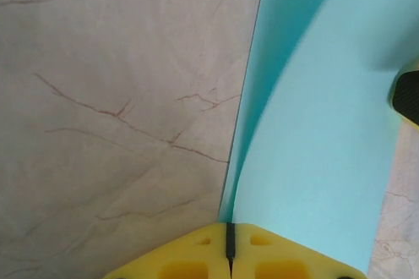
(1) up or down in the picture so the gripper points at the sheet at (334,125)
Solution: Move the hand up.
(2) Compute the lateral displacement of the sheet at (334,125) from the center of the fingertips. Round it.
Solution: Roughly 0.04 m to the right for the sheet at (334,125).
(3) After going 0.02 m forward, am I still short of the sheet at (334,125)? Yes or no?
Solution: Yes
